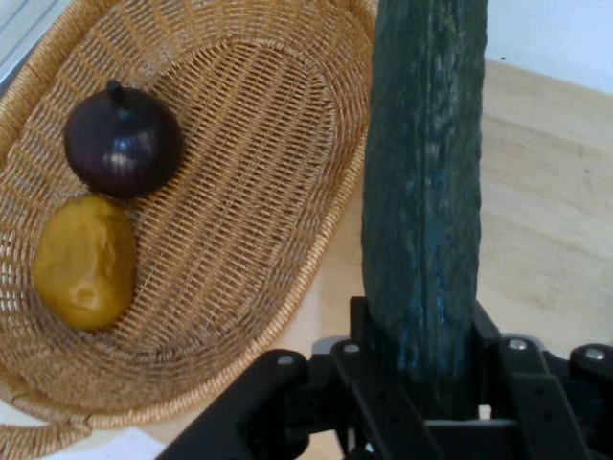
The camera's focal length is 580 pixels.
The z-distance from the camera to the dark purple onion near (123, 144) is 15.5in.
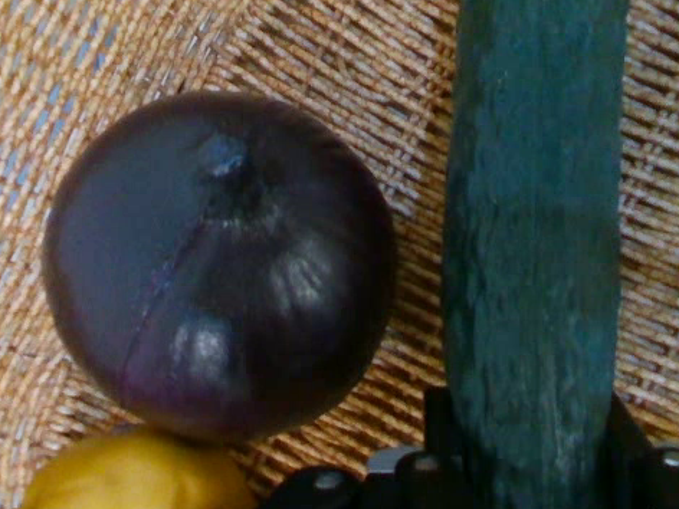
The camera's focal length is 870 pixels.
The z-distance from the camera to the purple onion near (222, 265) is 7.0in.
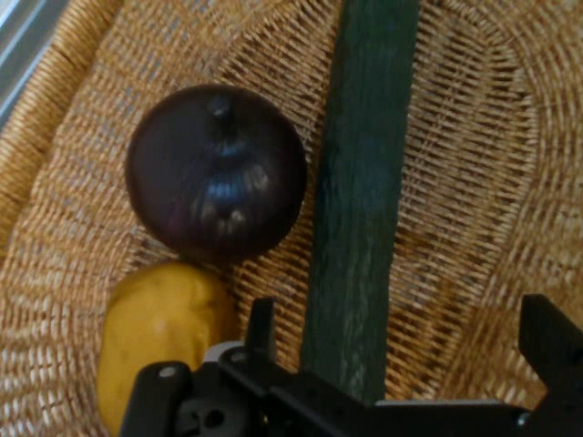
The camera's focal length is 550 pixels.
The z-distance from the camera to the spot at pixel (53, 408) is 10.6in.
